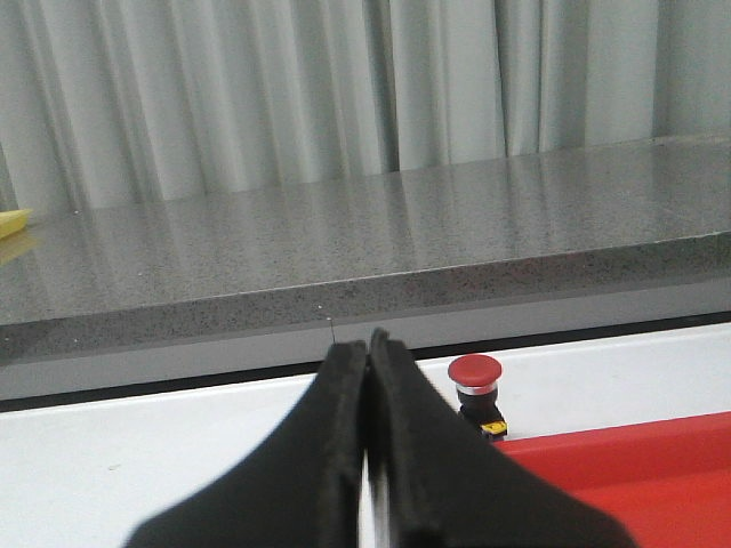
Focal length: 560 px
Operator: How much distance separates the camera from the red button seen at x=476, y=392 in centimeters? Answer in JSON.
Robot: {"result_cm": 39.7}
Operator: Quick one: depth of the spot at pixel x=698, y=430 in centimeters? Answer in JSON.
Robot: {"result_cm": 37.6}
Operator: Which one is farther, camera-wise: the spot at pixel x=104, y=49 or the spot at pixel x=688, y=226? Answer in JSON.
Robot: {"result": "spot at pixel x=104, y=49"}
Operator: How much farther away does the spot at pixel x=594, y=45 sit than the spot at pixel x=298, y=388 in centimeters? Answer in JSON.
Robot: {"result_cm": 63.2}
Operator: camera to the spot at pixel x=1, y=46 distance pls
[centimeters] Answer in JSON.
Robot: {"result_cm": 109.9}
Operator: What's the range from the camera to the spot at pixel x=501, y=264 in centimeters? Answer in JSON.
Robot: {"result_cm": 55.0}
